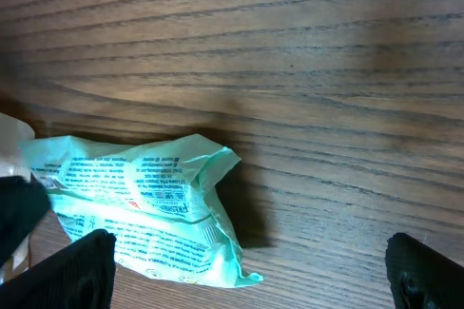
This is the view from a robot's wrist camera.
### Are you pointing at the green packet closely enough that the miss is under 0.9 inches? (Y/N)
N

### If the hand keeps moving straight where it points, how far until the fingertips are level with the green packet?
1.5 inches

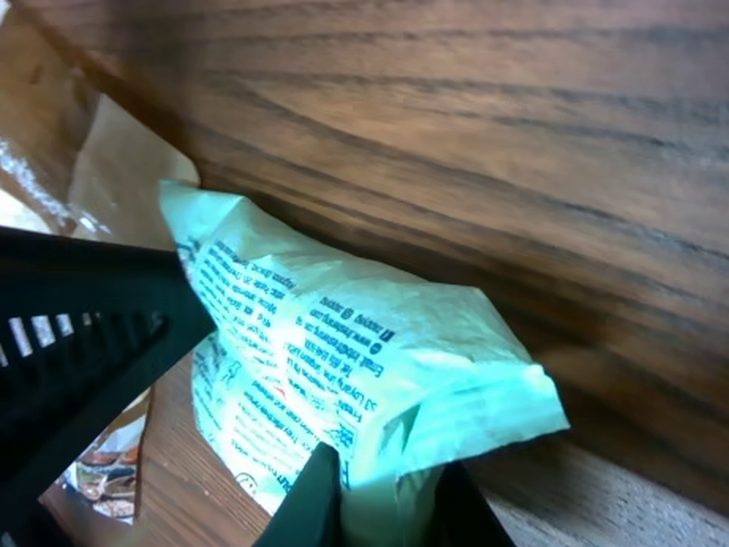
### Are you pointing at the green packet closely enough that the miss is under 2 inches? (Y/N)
Y

